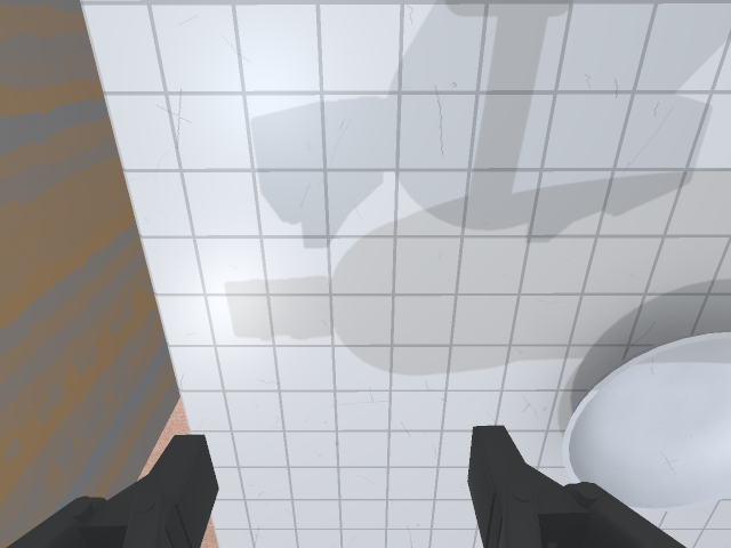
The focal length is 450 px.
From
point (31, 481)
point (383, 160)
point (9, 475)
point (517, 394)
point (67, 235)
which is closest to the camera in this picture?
point (383, 160)

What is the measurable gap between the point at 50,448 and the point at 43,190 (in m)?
0.299

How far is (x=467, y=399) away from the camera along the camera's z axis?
21.8 centimetres

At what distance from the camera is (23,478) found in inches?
19.02

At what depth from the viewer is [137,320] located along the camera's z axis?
0.725 m

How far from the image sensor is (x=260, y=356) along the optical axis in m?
0.206

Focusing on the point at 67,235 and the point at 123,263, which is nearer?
the point at 67,235

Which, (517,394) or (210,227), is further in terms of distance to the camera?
(517,394)

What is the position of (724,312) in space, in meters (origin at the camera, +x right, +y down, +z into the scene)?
(0.155, 0.017, 0.195)

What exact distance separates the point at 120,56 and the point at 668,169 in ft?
0.644

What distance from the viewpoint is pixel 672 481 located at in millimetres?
228

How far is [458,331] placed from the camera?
20.0 cm

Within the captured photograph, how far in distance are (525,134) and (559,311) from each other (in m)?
0.079

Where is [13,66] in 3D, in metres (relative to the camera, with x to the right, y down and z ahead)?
(-0.367, -0.216, 0.470)

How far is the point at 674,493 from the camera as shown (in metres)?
0.226

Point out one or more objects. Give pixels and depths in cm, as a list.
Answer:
- bowl (658, 426): 22.1 cm

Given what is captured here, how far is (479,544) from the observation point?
0.272 metres

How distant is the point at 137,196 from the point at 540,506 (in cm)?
16.6
